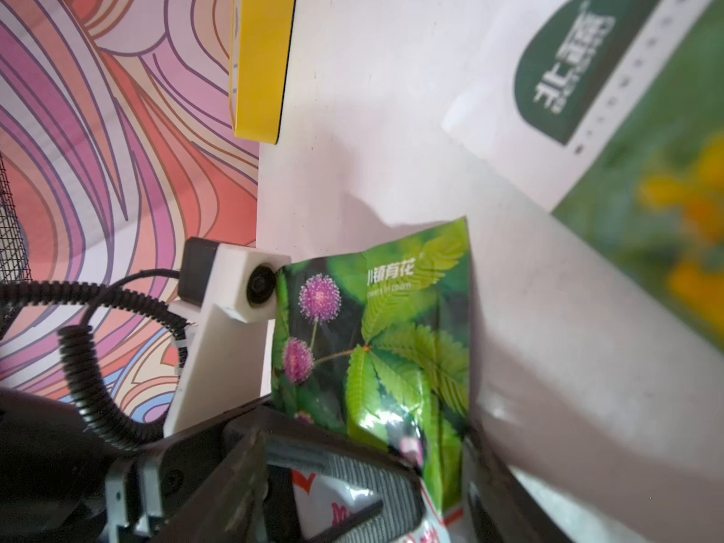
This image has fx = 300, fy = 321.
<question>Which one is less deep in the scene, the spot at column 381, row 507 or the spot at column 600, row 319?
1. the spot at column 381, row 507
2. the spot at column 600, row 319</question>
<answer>2</answer>
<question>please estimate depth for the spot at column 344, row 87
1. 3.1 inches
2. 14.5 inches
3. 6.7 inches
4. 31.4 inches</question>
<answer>3</answer>
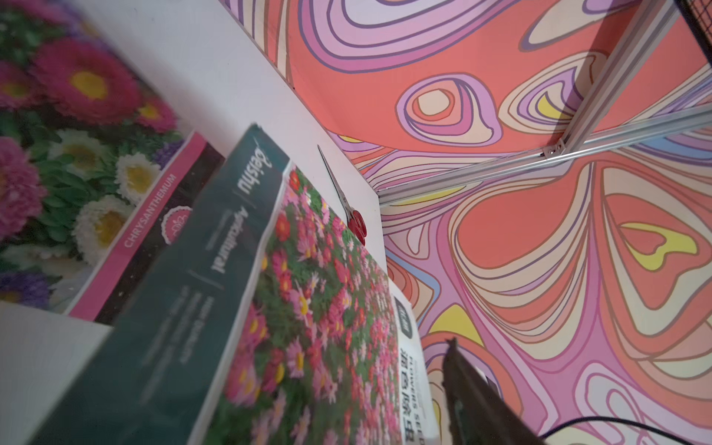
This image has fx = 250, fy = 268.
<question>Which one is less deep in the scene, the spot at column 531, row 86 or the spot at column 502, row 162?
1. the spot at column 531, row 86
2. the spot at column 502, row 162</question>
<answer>1</answer>
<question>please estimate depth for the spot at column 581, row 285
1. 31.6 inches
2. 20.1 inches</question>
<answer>2</answer>
